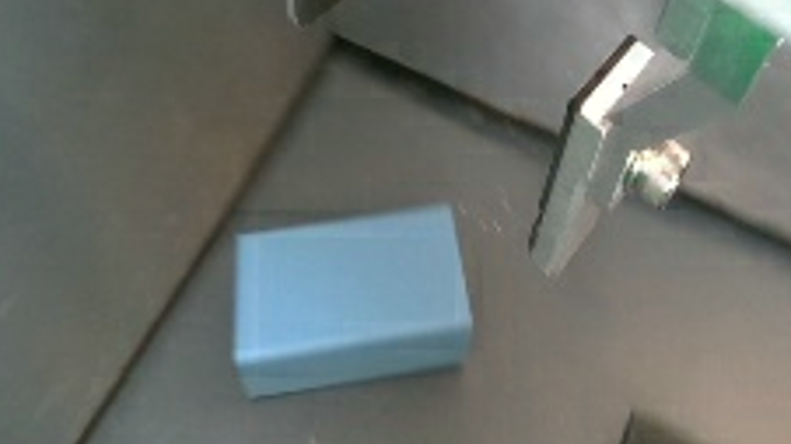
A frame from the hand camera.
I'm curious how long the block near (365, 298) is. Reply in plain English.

Approximately 0.10 meters.

